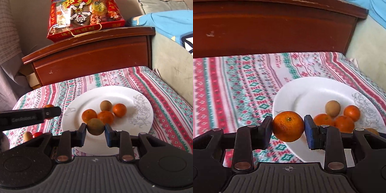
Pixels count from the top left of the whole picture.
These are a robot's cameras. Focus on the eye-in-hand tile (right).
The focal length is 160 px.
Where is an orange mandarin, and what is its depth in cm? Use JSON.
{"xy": [288, 126], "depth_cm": 13.9}
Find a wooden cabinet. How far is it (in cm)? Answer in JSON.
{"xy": [263, 27], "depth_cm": 31.0}
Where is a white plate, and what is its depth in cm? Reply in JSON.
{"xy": [302, 91], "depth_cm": 28.9}
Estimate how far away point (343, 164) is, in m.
0.06
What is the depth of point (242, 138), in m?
0.09
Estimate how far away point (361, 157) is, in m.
0.07
